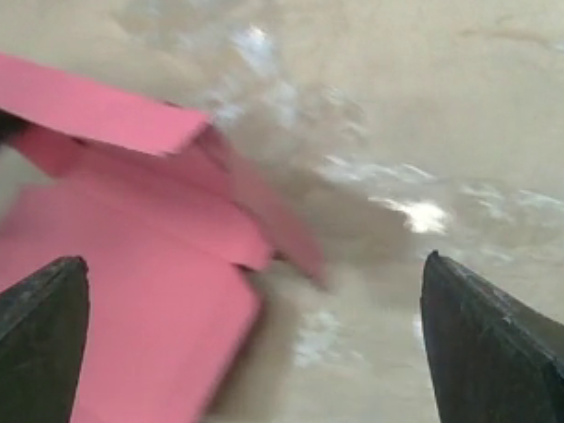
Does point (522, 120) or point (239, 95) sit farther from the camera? Point (239, 95)
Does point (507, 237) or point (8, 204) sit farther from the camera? Point (8, 204)
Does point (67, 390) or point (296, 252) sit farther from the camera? Point (296, 252)
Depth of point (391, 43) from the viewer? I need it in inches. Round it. ~12 inches
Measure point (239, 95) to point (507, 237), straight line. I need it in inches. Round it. ~5 inches
